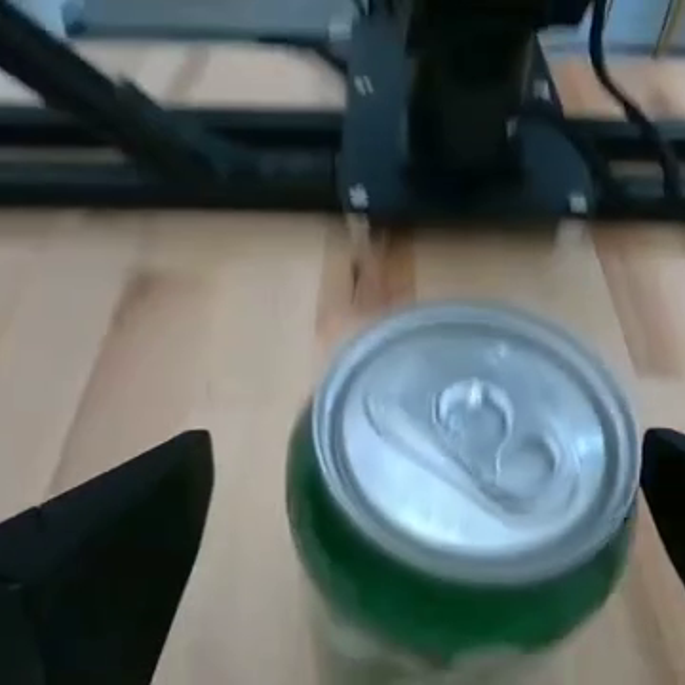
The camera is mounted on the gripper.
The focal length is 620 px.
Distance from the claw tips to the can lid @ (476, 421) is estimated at 1.0 centimeters.
